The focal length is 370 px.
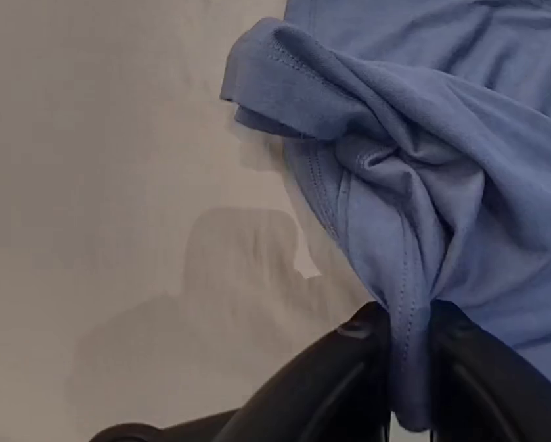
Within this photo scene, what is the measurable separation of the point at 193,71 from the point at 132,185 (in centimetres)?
7.5

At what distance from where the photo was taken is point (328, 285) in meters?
0.176

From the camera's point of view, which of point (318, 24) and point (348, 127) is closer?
point (348, 127)

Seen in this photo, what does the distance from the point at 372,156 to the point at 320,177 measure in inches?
1.19

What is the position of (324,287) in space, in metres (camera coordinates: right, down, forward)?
(0.022, 0.031, 0.176)

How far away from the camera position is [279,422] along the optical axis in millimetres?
65

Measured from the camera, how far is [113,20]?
228mm

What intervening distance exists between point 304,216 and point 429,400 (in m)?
0.113

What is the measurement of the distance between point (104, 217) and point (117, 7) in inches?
5.95

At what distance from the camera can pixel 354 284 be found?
0.175 meters

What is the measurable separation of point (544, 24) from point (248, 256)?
274 millimetres

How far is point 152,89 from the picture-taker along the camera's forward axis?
0.689 ft

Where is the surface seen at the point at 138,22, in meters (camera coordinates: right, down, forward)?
(-0.103, -0.124, 0.226)

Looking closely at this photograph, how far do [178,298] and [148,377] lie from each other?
4.1cm

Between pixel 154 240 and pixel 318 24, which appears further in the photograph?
pixel 318 24

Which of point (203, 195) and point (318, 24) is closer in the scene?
point (203, 195)

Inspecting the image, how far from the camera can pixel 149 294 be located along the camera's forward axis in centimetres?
17.9

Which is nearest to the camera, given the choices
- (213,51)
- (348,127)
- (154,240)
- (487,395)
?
(487,395)

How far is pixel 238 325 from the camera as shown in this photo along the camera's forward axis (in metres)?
0.174

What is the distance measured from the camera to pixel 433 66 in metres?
0.195

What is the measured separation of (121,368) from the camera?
17.0 centimetres

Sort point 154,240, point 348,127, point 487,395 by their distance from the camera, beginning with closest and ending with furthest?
point 487,395
point 348,127
point 154,240

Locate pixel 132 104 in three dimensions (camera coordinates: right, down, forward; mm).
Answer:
(-87, -61, 208)
